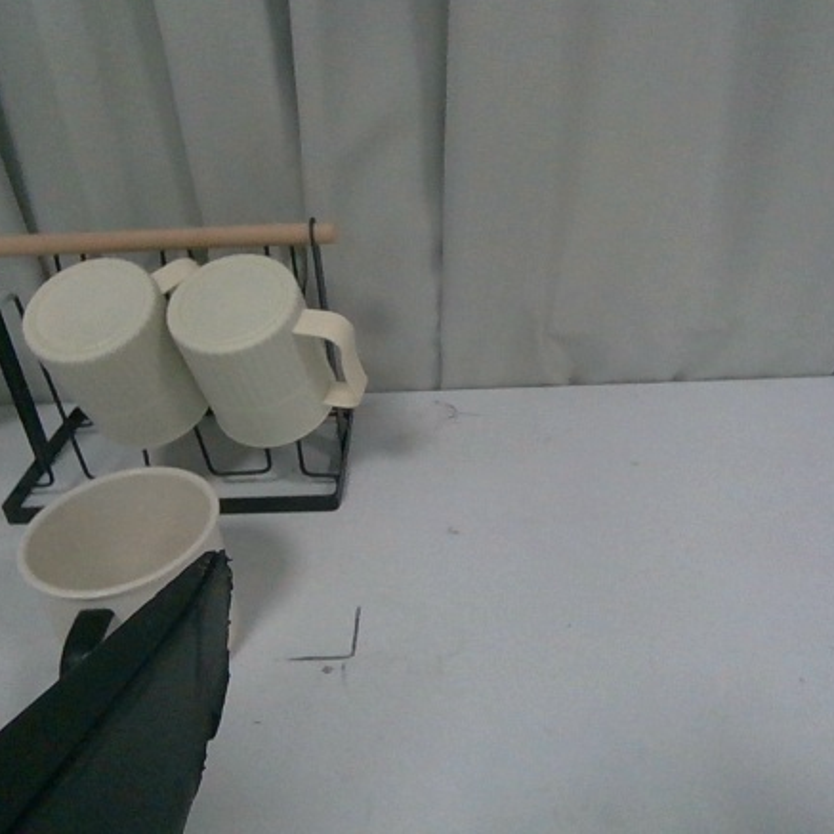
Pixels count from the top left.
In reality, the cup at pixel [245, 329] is 0.086 m wide.
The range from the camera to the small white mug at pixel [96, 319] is 0.412 m.
